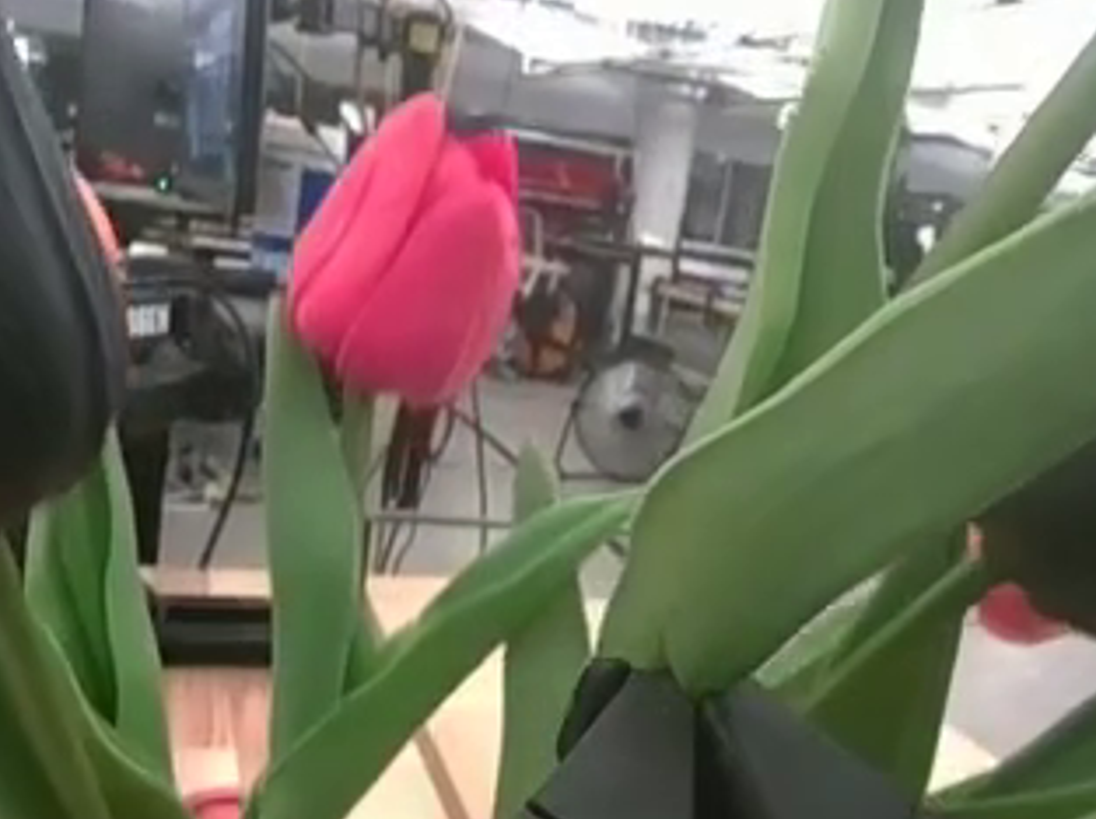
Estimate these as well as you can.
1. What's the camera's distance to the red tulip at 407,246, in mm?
178 mm
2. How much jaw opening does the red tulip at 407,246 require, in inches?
1.4 in
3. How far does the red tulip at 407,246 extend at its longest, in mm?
49 mm
